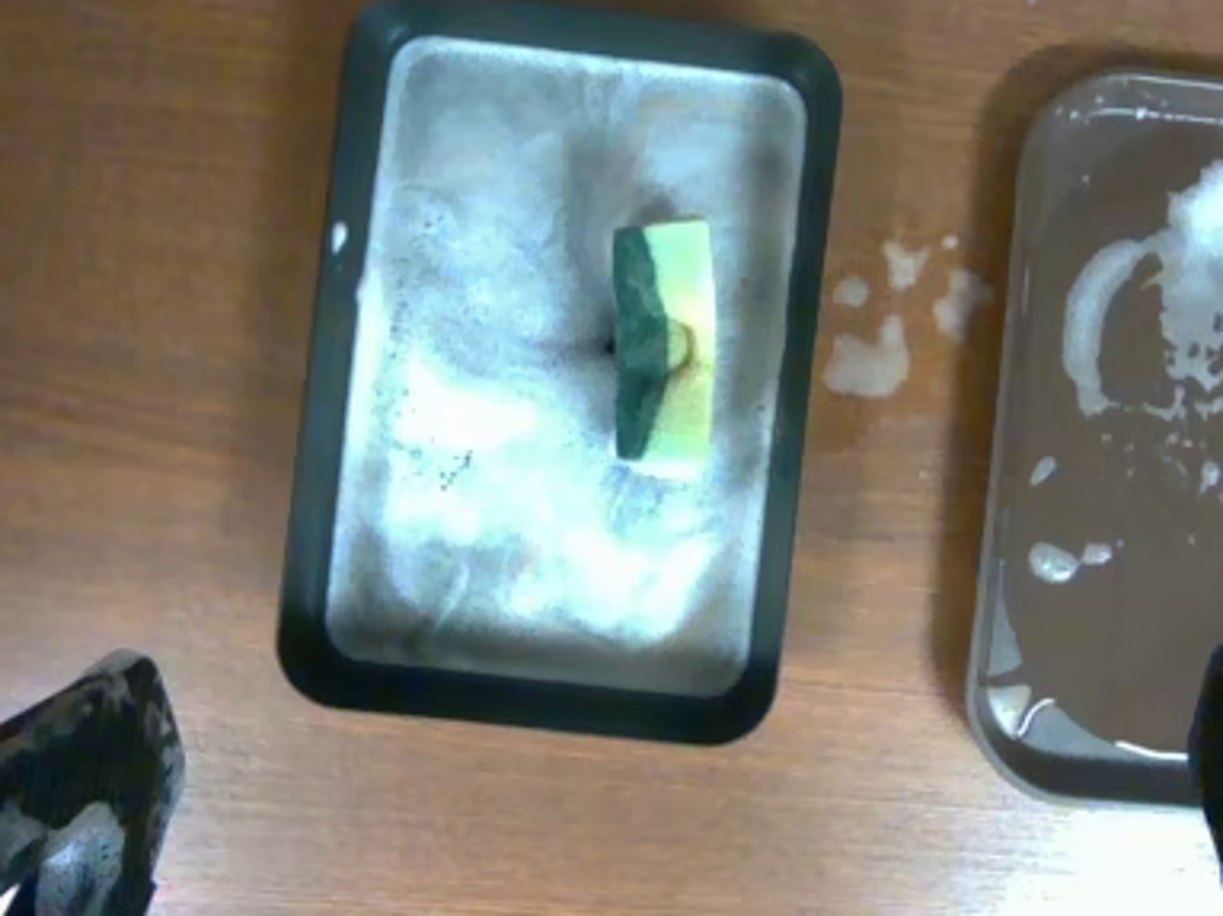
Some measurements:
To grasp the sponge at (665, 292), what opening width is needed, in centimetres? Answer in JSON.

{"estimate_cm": 3.7}

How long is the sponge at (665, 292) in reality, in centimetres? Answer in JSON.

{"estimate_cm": 8.9}

